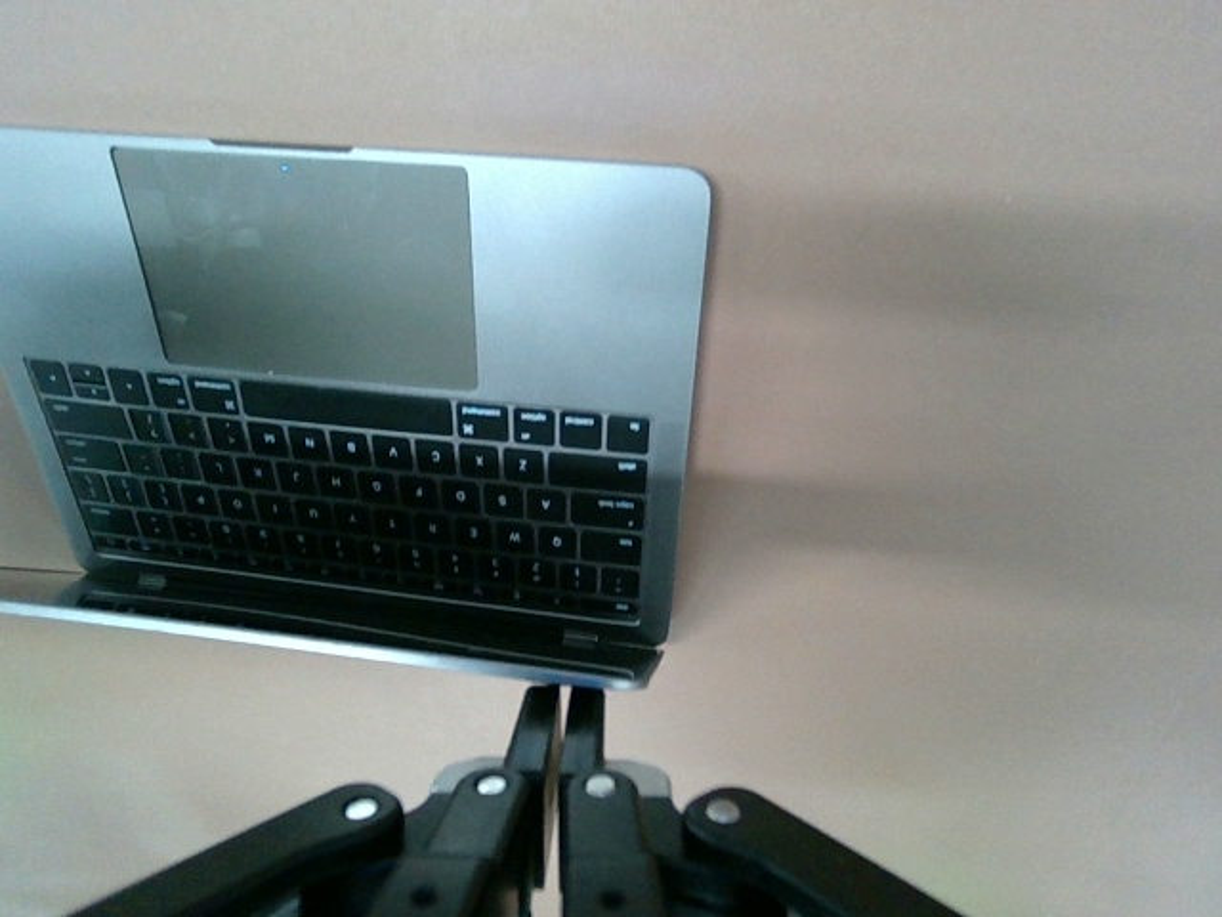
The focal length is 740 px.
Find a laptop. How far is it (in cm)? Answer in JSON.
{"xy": [354, 402], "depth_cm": 30.4}
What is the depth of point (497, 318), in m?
0.278
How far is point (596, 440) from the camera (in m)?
0.297
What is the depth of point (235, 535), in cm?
34.6
